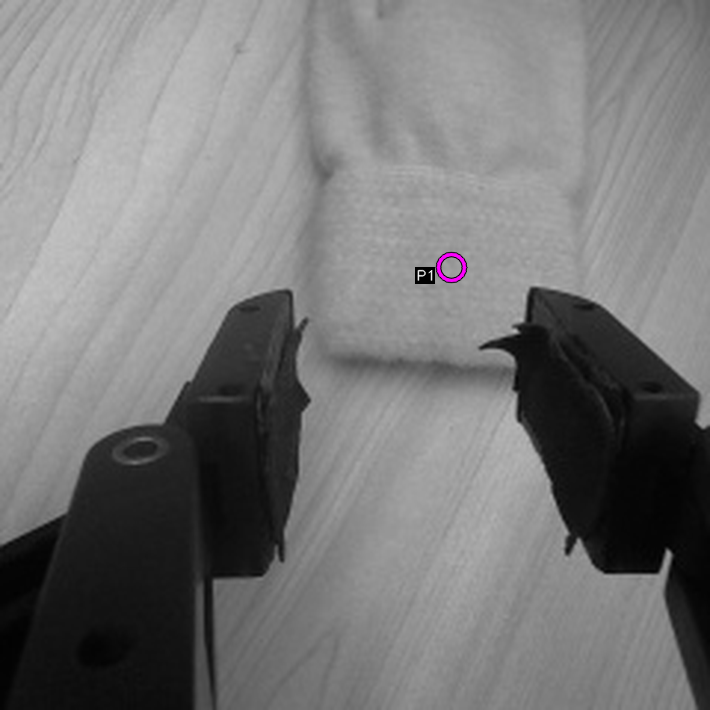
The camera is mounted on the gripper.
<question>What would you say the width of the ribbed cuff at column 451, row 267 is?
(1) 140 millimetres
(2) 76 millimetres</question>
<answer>(2)</answer>
